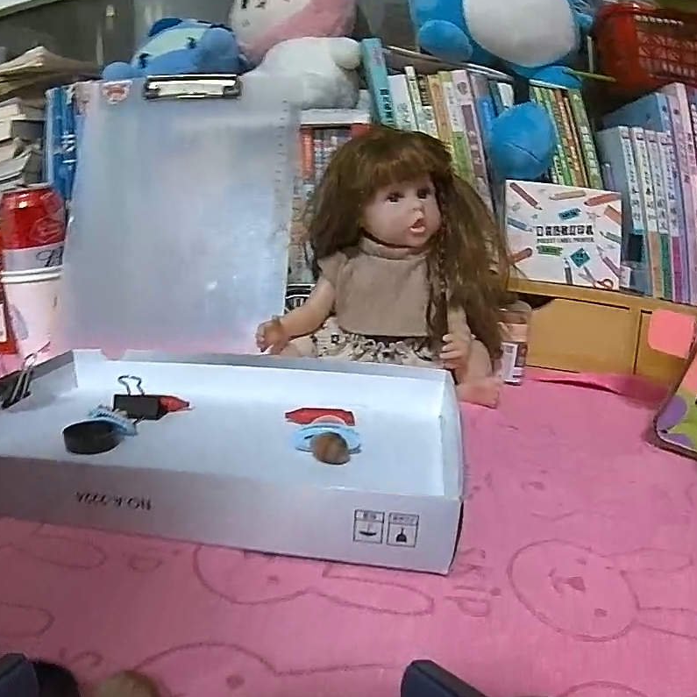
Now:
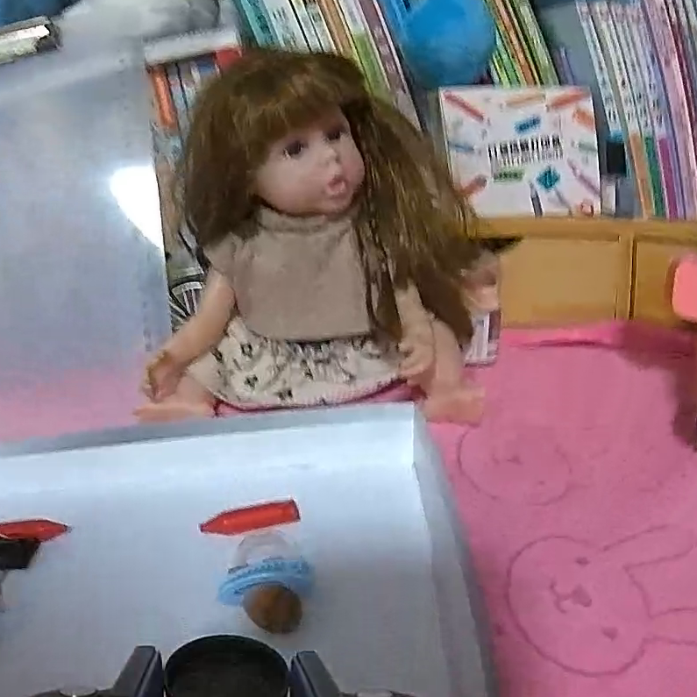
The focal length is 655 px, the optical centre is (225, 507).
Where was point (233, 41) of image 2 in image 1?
[365, 120]
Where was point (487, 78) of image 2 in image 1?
[548, 178]
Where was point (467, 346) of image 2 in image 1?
[497, 364]
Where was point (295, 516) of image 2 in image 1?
[351, 422]
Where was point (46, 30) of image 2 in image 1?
[233, 82]
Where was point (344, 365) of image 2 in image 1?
[404, 359]
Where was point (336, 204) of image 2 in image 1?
[416, 240]
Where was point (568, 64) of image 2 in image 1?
[611, 175]
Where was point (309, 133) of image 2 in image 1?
[406, 188]
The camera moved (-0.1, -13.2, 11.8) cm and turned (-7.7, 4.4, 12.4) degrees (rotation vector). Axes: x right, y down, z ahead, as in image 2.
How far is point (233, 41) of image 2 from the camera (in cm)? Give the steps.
In image 1: (365, 120)
Lens distortion: too large to triangulate
Depth ≈ 37.2 cm
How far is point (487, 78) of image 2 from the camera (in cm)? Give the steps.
In image 1: (548, 178)
Lens distortion: too large to triangulate
Depth ≈ 38.0 cm
